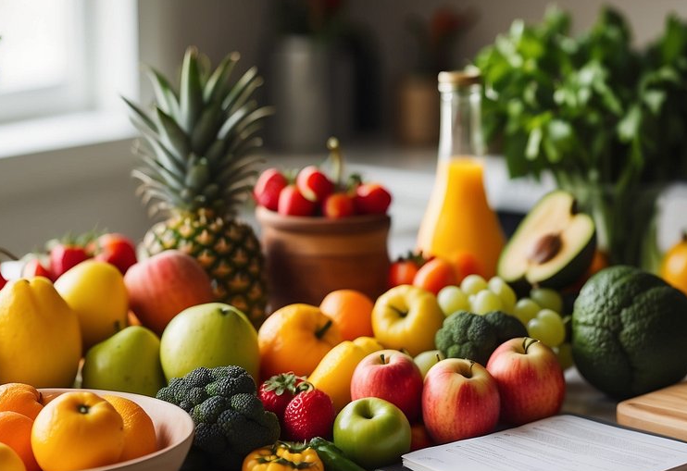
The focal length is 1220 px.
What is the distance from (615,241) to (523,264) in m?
0.26

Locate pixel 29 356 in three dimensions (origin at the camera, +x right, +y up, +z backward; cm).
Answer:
(-33, -13, -129)

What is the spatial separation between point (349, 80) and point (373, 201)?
6.48 feet

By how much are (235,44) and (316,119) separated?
0.33 m

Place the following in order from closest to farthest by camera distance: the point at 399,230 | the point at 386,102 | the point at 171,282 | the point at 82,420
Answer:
the point at 82,420 → the point at 171,282 → the point at 399,230 → the point at 386,102

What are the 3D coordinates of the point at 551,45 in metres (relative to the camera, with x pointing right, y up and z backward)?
(0.30, 0.28, -1.78)

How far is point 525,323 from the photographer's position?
1.45m

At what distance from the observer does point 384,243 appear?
1638mm

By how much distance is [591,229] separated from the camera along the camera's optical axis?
1.59 meters

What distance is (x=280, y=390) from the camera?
1.21 m

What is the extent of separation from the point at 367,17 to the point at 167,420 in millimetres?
2892

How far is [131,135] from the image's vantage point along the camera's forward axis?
315cm

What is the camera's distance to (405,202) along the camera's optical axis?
306 centimetres

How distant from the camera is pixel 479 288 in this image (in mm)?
1475

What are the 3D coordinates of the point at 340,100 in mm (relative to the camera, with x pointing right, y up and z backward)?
(-9, 390, -3537)

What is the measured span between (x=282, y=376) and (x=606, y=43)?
804mm

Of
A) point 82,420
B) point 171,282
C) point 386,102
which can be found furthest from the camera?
point 386,102

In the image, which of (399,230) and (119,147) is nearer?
(399,230)

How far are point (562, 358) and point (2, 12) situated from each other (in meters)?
2.10

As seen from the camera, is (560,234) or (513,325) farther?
(560,234)

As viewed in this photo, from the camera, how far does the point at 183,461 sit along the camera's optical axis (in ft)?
3.52

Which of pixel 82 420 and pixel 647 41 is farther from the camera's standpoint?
pixel 647 41

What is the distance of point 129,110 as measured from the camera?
323 centimetres
